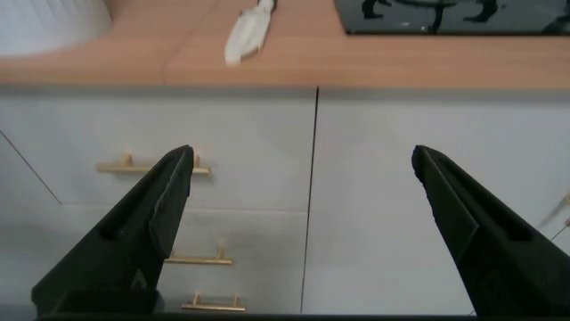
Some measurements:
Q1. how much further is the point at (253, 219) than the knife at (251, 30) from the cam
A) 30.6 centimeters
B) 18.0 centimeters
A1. B) 18.0 centimeters

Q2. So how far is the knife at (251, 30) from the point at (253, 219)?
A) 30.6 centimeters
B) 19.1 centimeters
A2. A) 30.6 centimeters

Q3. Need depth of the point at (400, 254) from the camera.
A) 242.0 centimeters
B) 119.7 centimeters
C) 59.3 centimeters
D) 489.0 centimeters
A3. C) 59.3 centimeters

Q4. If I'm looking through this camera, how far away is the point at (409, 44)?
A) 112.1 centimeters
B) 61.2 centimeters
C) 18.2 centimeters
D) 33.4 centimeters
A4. D) 33.4 centimeters

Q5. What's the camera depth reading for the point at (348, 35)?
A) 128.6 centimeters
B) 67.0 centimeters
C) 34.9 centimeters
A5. C) 34.9 centimeters

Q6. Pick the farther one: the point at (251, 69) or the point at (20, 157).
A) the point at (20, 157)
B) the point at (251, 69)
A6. A) the point at (20, 157)

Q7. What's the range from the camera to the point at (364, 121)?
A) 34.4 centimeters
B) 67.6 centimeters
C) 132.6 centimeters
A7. A) 34.4 centimeters

